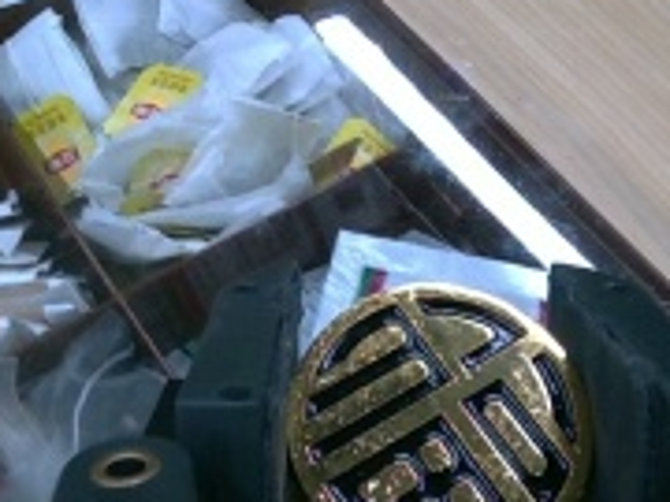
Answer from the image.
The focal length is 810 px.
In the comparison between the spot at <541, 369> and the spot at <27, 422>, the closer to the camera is the spot at <541, 369>.
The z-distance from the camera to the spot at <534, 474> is 8.4 centimeters.
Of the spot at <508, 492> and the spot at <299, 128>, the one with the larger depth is the spot at <299, 128>.
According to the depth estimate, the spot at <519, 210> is 25.7 centimeters from the camera.
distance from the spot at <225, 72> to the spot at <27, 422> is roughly 13.0 centimeters
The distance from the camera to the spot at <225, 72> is 27.1 centimeters.
